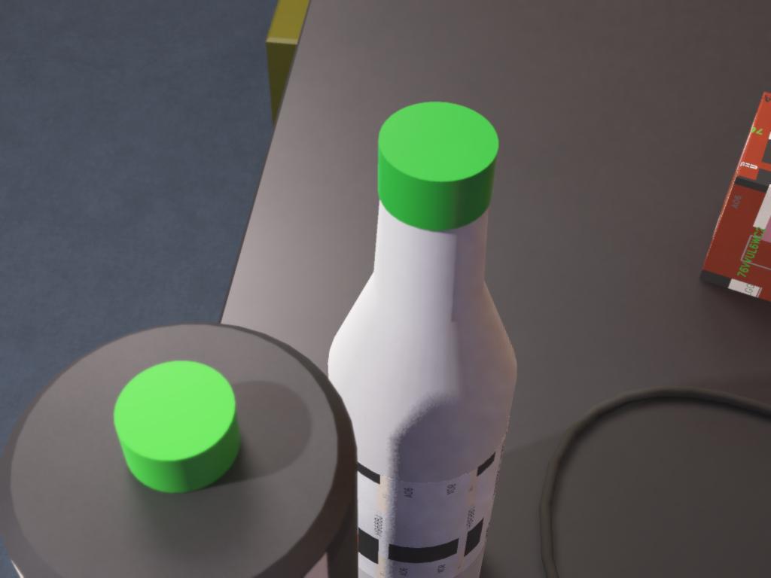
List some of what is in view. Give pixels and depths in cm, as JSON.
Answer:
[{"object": "cap", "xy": [178, 426], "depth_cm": 20.3}]

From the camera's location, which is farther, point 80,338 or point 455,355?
point 80,338

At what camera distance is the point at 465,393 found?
306 mm

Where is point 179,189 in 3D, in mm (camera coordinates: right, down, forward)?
(-347, -168, 1761)

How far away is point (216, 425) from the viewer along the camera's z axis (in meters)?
0.20

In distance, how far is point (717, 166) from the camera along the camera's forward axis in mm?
598

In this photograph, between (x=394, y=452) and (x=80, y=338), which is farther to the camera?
(x=80, y=338)

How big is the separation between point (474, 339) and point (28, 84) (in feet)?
5.96

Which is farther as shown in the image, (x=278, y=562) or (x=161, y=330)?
(x=161, y=330)

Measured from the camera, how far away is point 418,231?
0.27 m

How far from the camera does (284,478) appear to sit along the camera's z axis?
0.688 ft

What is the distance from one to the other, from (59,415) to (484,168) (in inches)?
4.48

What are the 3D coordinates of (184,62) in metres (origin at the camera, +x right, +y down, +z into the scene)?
(-0.383, -0.431, 1.987)

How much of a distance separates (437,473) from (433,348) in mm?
51

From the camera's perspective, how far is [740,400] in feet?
1.59

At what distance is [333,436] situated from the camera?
0.22m

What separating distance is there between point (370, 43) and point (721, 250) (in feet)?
0.89

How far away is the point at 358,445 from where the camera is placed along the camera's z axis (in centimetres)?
32.7
